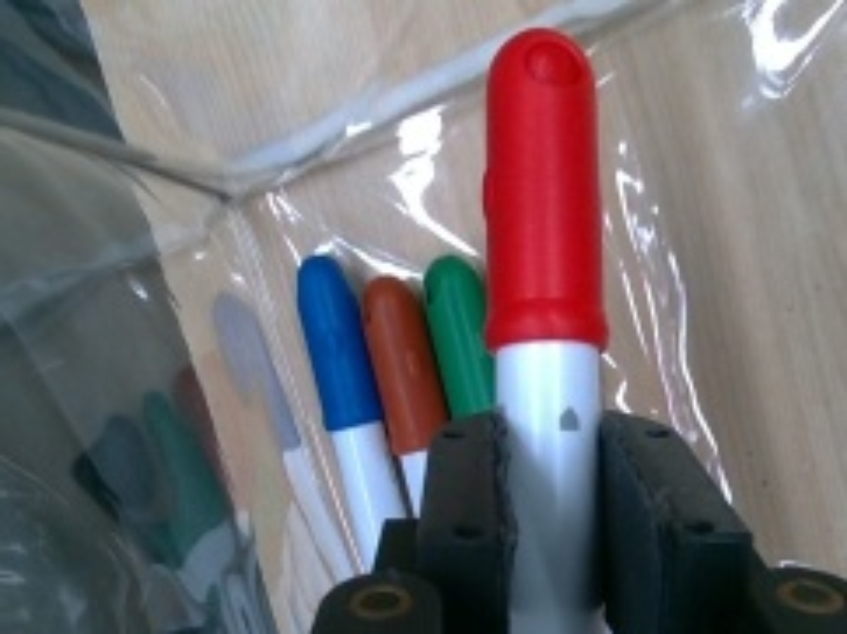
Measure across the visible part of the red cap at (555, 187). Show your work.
Actual size: about 1.7 cm
Edges: (483, 190), (595, 186)
Size in the image = sqrt((595 - 483)^2 + (190 - 186)^2) = 112 px
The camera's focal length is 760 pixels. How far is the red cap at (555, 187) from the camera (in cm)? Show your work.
Distance = focal length * actual size / size in the image = 760 * 1.7 / 112 = 11.5 cm
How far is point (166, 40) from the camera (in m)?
0.214
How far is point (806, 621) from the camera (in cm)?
6.7
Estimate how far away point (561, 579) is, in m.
0.097
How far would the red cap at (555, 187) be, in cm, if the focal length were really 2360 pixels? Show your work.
Distance = focal length * actual size / size in the image = 2360 * 1.7 / 112 = 35.8 cm
